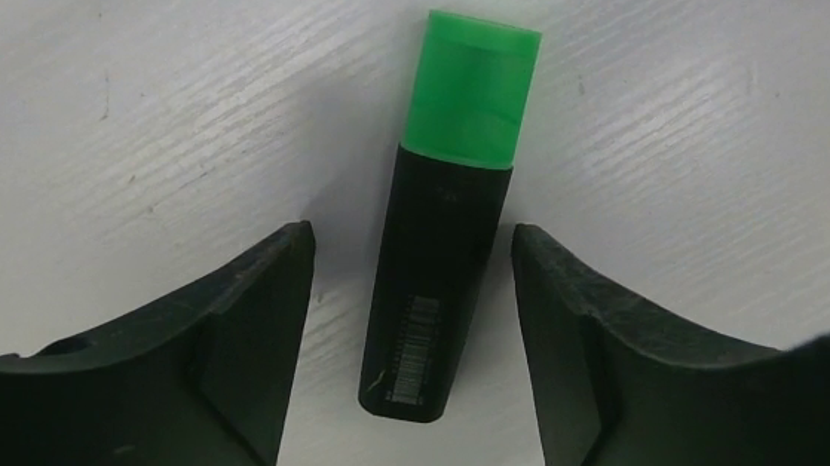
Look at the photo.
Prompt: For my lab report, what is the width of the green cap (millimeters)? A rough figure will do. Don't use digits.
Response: Twenty-five millimetres

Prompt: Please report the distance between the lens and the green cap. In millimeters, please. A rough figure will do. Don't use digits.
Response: One hundred twenty-six millimetres

